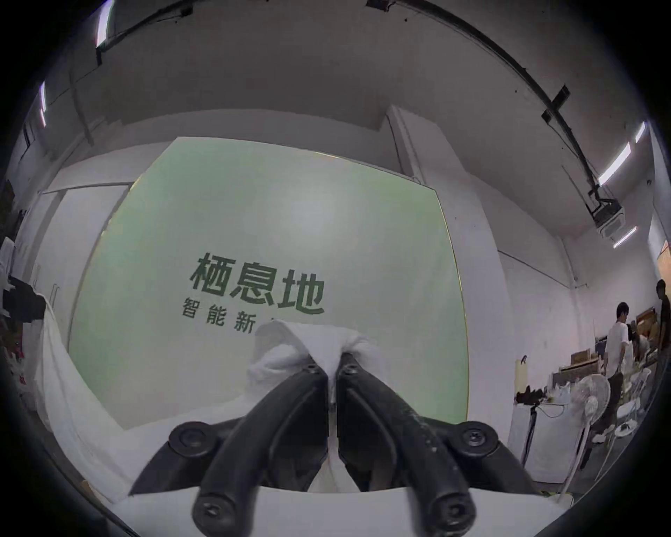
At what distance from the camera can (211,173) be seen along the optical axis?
1.633ft

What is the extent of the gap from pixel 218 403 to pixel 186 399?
72mm

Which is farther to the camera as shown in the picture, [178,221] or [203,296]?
[178,221]

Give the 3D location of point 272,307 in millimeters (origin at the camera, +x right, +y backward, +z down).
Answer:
(-132, -392, 79)

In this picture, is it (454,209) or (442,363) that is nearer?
(442,363)

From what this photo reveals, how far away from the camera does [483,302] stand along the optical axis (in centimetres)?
126.8

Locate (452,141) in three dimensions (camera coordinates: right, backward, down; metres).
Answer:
(2.292, -2.930, -2.494)

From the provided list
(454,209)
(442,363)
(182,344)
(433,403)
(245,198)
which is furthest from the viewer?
(454,209)

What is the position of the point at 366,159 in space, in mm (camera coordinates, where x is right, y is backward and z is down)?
(436, -2544, -1567)

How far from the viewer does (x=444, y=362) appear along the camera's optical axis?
41.9 centimetres

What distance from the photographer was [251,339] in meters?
0.352

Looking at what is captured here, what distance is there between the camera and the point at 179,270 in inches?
14.35

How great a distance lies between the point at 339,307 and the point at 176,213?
1.648 ft

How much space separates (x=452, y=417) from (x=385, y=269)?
440 mm

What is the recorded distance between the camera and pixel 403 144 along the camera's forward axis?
2066mm

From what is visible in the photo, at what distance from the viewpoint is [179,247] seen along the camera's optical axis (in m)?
0.386

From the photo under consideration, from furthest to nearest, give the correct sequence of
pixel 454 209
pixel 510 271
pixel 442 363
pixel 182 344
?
pixel 510 271 → pixel 454 209 → pixel 442 363 → pixel 182 344

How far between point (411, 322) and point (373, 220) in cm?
30.6

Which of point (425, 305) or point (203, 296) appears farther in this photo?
point (425, 305)

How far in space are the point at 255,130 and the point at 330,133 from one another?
1.204m

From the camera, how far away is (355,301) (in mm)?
442

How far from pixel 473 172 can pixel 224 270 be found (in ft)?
16.464

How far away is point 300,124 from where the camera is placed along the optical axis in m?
2.702
